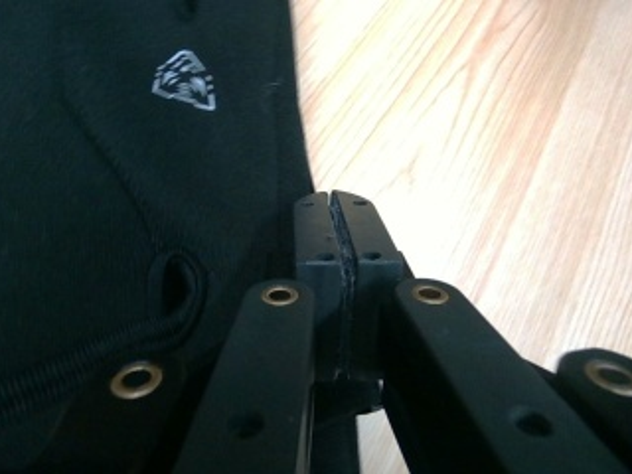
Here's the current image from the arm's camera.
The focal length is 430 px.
Query: Which object has the greater depth, point (x=299, y=259) or point (x=571, y=42)?
Result: point (x=571, y=42)
Query: Say which is more distant from the camera: point (x=121, y=368) or point (x=83, y=275).
Result: point (x=83, y=275)
Query: Which object lies further away from the lens, point (x=103, y=243) or point (x=151, y=372)?
Result: point (x=103, y=243)
Query: What's the depth of point (x=417, y=241) in this frame, in cm? Roughly is fine. Leave out the unit.
Result: 13
Query: Determine the distance from point (x=103, y=243) to point (x=417, y=241). Use cm. Roughly is fine. Leave out the unit.
Result: 9
